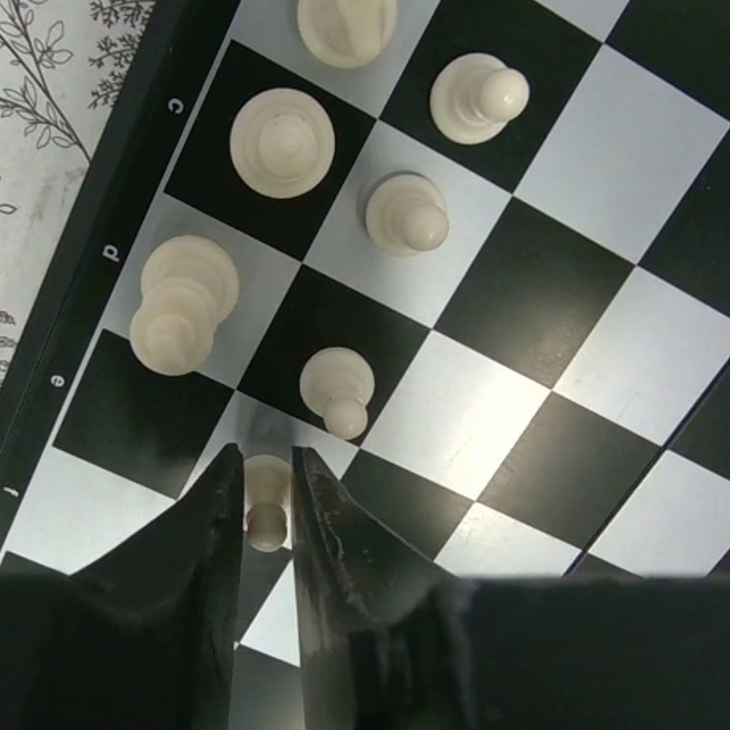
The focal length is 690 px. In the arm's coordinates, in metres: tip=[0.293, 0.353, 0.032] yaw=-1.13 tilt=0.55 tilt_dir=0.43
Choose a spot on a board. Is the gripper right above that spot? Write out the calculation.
Board: at (651, 351)
Spot straight below the gripper: (269, 455)
Error right in the picture ≈ 0.084 m
Error up in the picture ≈ 0.022 m
Picture right, in the arm's axes = (cos(yaw), sin(yaw)) = (cos(-1.13), sin(-1.13)) = (0.427, -0.904)
Picture up, in the arm's axes = (-sin(yaw), cos(yaw)) = (0.904, 0.427)
Move = error right × picture right + error up × picture up = 0.084 × (0.427, -0.904) + 0.022 × (0.904, 0.427) = (0.056, -0.067) m
Target = tip + move = (0.293, 0.353) + (0.056, -0.067) = (0.349, 0.286) m
Distance to move = √(0.056² + (-0.067)²) = 0.087 m
Lined up (within 0.02 m)? 0.087 ≥ 0.02, so no
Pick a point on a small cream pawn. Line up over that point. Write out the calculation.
Small cream pawn: at (478, 94)
Spot straight below the gripper: (269, 455)
Error right in the picture ≈ 0.036 m
Error up in the picture ≈ 0.074 m
Picture right, in the arm's axes = (cos(yaw), sin(yaw)) = (cos(-1.13), sin(-1.13)) = (0.427, -0.904)
Picture up, in the arm's axes = (-sin(yaw), cos(yaw)) = (0.904, 0.427)
Move = error right × picture right + error up × picture up = 0.036 × (0.427, -0.904) + 0.074 × (0.904, 0.427) = (0.082, -0.001) m
Target = tip + move = (0.293, 0.353) + (0.082, -0.001) = (0.375, 0.352) m
Distance to move = √(0.082² + (-0.001)²) = 0.082 m
Lined up already (within 0.02 m)? 0.082 ≥ 0.02, so no
